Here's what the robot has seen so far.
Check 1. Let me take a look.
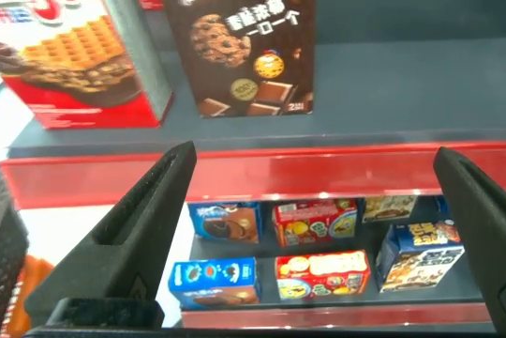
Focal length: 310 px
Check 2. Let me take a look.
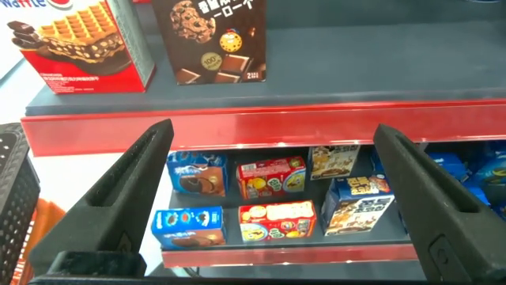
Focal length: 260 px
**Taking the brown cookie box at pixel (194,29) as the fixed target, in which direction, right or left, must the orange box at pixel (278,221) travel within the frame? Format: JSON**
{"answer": "left"}

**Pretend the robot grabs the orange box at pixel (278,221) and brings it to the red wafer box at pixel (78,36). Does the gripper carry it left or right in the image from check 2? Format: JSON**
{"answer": "left"}

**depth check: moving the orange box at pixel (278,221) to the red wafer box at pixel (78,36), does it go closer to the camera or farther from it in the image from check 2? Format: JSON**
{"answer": "closer"}

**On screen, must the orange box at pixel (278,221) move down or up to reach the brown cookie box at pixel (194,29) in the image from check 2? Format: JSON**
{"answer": "up"}

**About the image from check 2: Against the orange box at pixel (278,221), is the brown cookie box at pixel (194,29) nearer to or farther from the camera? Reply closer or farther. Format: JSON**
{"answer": "closer"}

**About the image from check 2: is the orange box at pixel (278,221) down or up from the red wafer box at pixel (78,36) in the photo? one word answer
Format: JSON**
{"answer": "down"}

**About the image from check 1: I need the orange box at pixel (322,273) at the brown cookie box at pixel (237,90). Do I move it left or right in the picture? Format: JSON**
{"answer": "left"}

